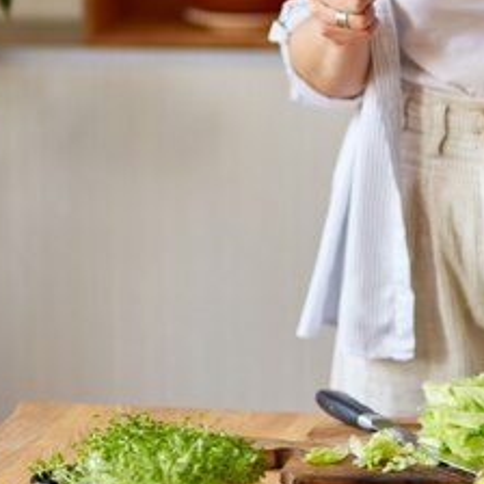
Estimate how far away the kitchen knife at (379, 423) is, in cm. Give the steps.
Edges: (316, 394), (473, 480)
Actual span across the view ≈ 20.4 cm
Span in pixels = √((473 - 316)² + (480 - 394)²) = 179 px
Focal length ≈ 1980 px
Distance = focal length · actual span / span in pixels = 1980 · 20.4 / 179 = 225.7 cm
